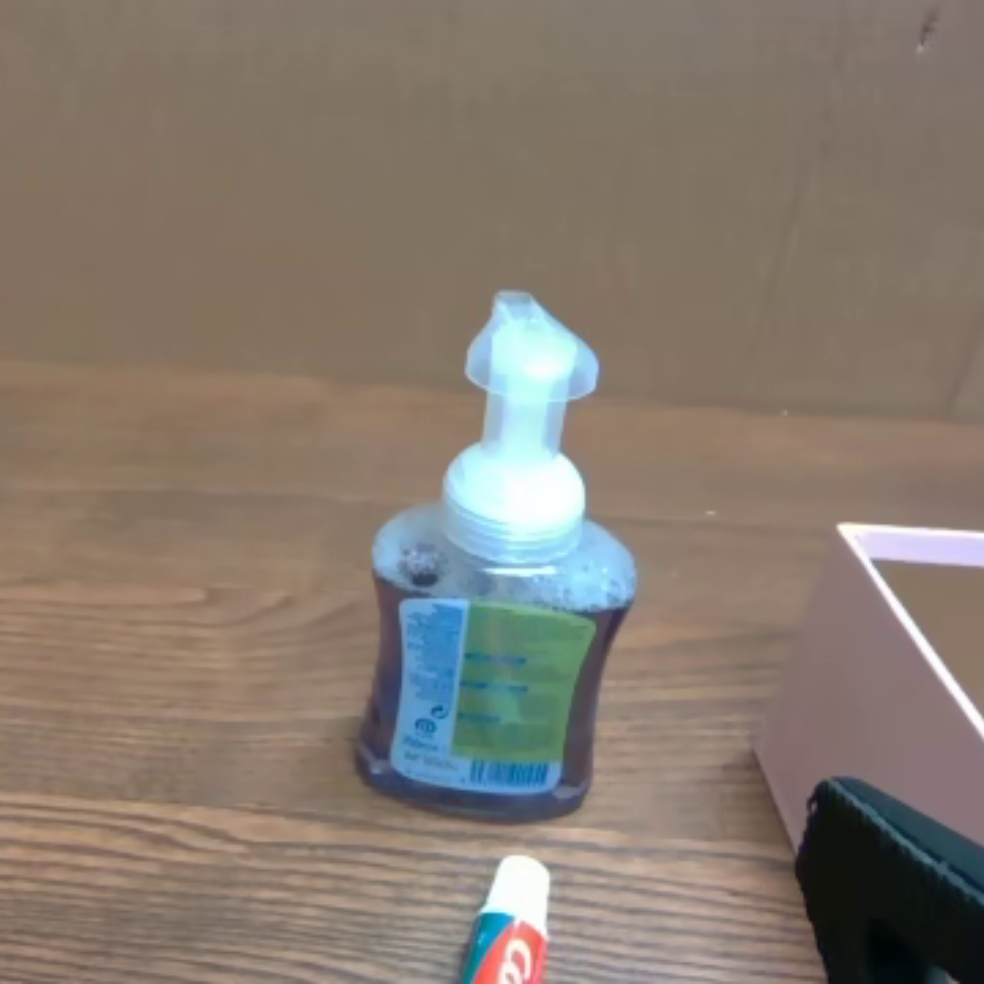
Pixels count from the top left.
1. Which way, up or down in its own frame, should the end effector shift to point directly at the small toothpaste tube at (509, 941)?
down
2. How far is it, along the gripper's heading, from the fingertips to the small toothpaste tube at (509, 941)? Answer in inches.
around 4 in
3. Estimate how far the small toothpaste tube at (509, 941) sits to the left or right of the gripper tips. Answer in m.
right 0.04 m
